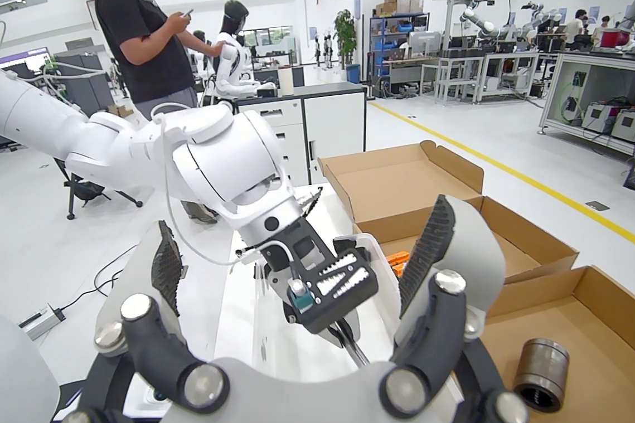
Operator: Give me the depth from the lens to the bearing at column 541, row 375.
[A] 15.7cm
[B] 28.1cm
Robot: [B] 28.1cm
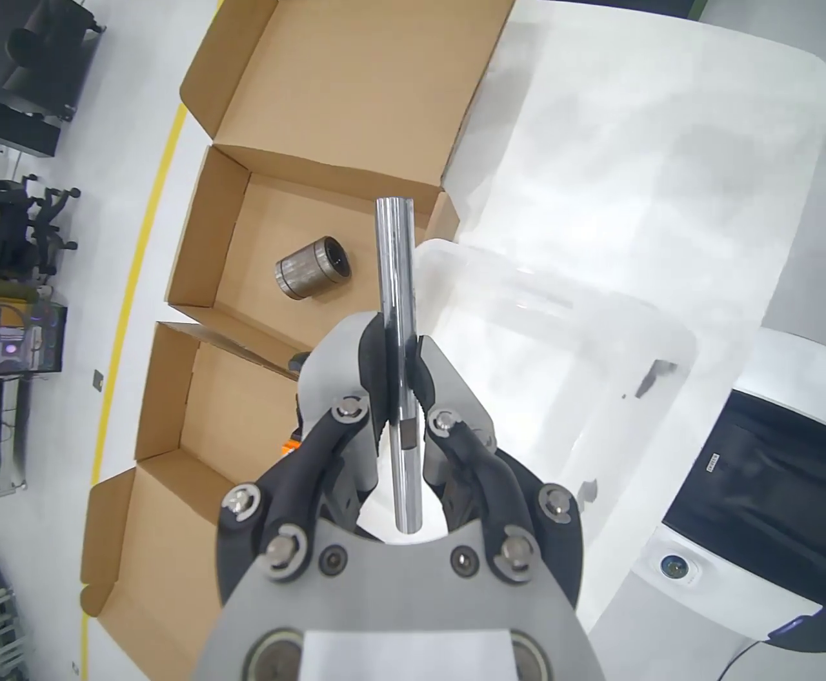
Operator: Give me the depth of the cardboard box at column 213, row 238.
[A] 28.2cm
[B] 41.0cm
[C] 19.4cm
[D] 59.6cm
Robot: [B] 41.0cm
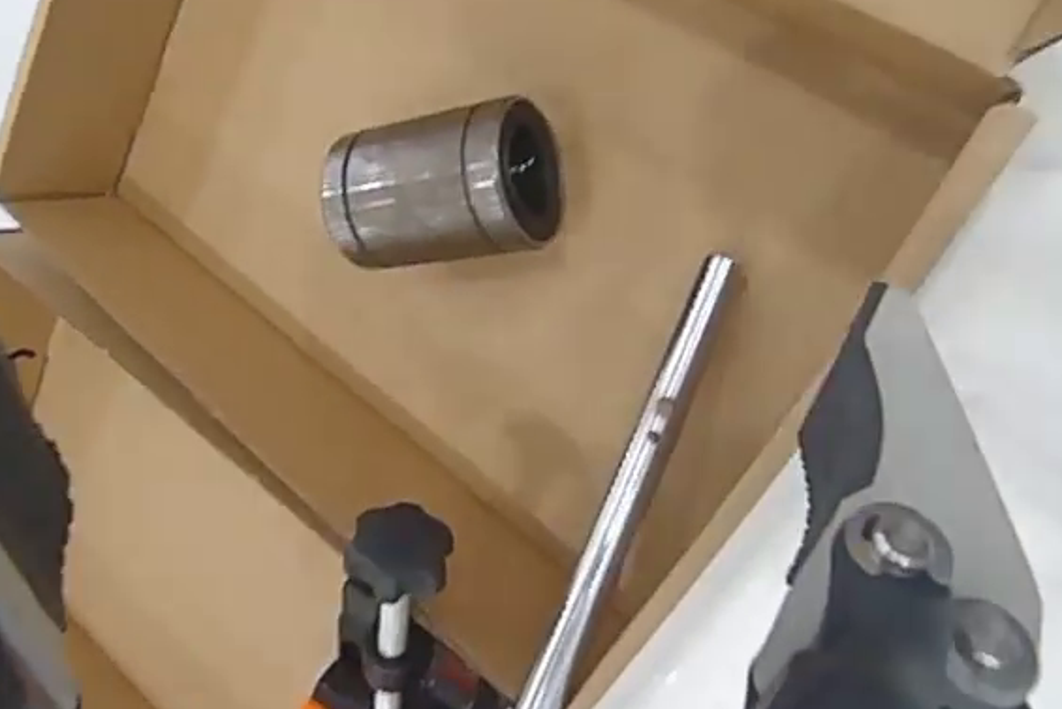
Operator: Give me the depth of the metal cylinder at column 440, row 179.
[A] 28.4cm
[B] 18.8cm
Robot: [A] 28.4cm
